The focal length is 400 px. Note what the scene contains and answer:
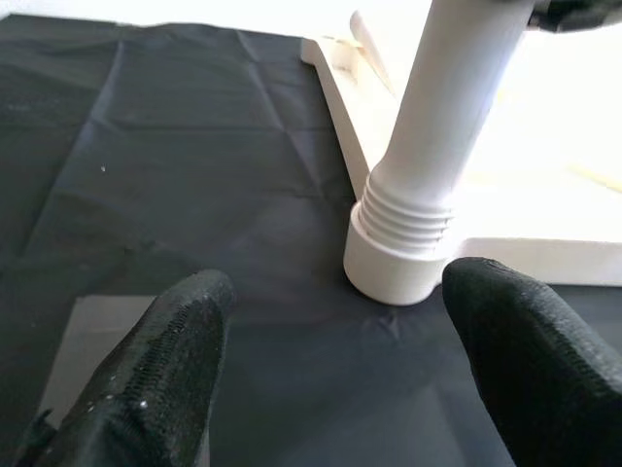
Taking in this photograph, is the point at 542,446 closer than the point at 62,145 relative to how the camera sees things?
Yes

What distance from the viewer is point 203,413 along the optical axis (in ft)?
0.242

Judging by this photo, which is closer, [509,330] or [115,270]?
[509,330]

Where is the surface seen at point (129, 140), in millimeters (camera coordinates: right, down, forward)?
(-163, -81, 353)

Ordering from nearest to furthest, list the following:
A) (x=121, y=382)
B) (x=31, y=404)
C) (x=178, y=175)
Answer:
(x=121, y=382) → (x=31, y=404) → (x=178, y=175)

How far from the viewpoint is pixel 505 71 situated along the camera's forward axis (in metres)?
0.163

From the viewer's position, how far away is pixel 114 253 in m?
0.244

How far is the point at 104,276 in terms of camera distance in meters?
0.229

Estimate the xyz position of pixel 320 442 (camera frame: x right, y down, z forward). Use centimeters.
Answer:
(0.3, 9.3, 17.4)

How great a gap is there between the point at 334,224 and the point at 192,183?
117 mm

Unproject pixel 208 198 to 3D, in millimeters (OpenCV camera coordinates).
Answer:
(-79, -24, 300)

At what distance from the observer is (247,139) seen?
0.382 m

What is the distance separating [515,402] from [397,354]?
0.146 m

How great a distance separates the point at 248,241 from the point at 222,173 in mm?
88

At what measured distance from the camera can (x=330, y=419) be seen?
7.19 inches

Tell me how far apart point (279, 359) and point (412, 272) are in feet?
0.283

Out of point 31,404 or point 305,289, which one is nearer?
point 31,404

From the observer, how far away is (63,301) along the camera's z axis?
21.1 cm

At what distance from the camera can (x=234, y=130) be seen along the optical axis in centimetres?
39.1

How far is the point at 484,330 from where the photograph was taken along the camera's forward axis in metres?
0.082

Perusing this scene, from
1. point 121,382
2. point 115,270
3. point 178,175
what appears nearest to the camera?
point 121,382

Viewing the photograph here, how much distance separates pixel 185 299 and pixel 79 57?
543mm

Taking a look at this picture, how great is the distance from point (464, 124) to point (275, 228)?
150 millimetres
